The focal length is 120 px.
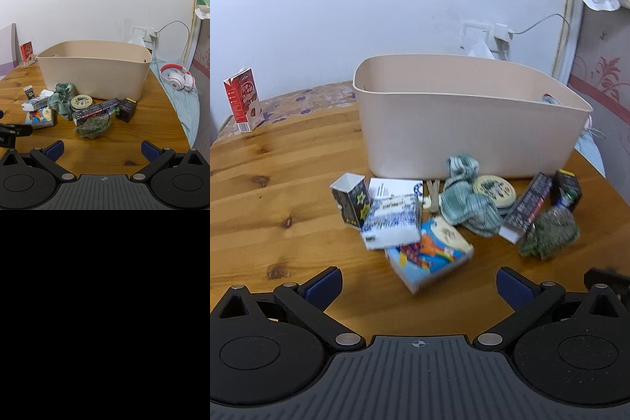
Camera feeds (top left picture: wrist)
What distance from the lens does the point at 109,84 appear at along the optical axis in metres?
0.27

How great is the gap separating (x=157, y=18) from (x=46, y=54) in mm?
639

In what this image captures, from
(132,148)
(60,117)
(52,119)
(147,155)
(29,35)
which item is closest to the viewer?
(147,155)

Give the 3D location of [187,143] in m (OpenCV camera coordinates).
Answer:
(0.187, 0.084, 0.214)

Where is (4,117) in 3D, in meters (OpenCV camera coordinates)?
(-0.289, 0.028, 0.257)

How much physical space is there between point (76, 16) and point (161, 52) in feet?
1.85

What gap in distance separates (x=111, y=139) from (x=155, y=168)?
0.17m

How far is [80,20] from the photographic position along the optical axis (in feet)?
1.88

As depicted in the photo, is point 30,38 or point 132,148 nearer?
point 132,148

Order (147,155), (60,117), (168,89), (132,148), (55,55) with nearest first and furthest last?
(147,155) → (132,148) → (60,117) → (55,55) → (168,89)

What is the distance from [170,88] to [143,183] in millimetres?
563

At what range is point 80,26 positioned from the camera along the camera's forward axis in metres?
0.60

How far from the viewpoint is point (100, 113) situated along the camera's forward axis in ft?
0.83

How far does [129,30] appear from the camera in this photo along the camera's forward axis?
60.4 centimetres

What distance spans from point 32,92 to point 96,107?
0.18 m

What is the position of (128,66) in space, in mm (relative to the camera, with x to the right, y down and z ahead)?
(46, -78, 228)

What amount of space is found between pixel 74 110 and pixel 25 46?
0.50 metres

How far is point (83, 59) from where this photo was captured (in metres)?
0.23

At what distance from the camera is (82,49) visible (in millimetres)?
413

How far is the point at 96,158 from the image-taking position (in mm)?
193

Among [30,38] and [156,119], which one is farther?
[30,38]

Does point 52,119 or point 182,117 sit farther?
point 182,117

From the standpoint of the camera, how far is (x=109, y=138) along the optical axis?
22.8cm
